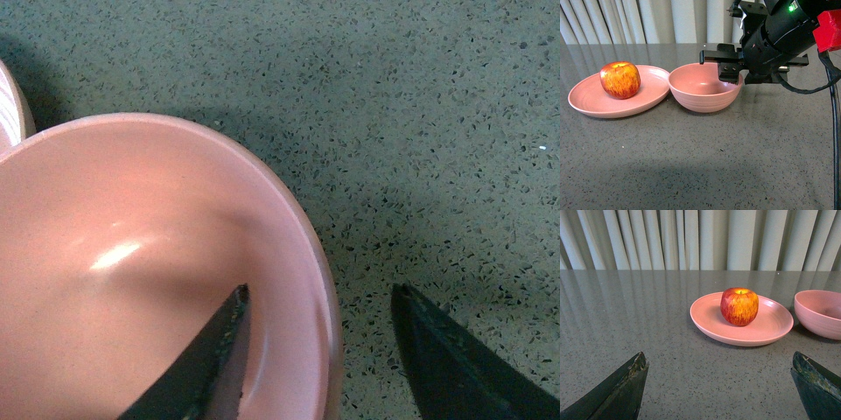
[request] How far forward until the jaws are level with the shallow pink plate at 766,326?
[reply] Still 20.4 cm.
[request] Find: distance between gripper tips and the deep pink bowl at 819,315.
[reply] roughly 24.3 cm
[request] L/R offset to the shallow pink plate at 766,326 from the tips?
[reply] 11.9 cm to the right, approximately.
